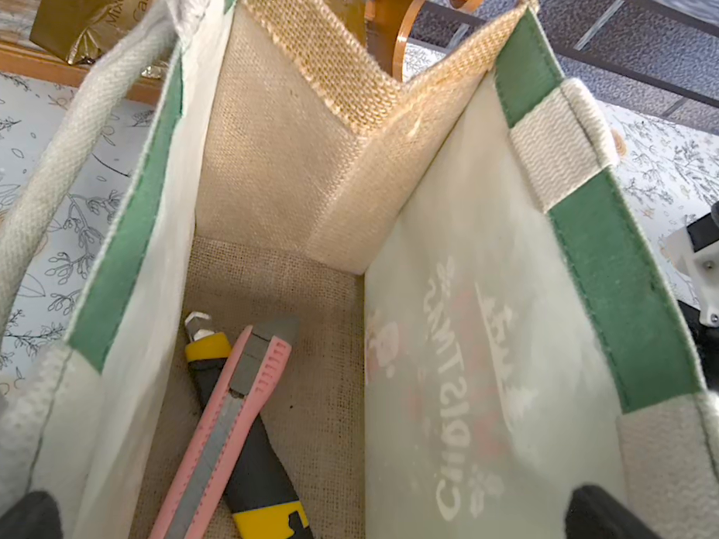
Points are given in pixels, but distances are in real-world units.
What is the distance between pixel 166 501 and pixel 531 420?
196 millimetres

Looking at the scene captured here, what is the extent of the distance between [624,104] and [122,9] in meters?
0.68

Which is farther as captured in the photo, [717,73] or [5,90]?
[717,73]

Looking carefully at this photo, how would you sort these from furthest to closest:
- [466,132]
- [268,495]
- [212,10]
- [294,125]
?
[268,495], [466,132], [294,125], [212,10]

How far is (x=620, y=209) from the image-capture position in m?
0.18

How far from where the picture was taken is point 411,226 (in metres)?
0.31

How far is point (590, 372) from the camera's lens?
0.19 metres

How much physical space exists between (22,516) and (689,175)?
79.5cm

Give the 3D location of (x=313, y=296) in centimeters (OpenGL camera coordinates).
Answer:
(-3.6, -1.8, -39.7)

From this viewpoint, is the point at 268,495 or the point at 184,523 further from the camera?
the point at 268,495

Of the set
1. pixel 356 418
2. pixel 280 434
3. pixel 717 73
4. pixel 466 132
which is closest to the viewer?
pixel 466 132

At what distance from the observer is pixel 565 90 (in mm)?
199

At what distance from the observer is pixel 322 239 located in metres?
0.30

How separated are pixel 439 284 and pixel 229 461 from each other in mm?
151

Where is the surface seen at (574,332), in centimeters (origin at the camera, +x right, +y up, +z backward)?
(7.4, -2.0, -19.5)

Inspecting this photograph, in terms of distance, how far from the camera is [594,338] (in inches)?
7.40

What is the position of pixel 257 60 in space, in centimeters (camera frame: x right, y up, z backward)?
(-4.2, 8.1, -20.6)

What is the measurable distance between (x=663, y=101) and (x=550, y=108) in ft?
2.22

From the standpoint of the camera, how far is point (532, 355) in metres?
0.21

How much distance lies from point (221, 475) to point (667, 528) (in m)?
0.22

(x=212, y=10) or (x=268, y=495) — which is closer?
(x=212, y=10)

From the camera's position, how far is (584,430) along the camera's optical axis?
0.626ft

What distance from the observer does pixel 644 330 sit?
17.3 centimetres
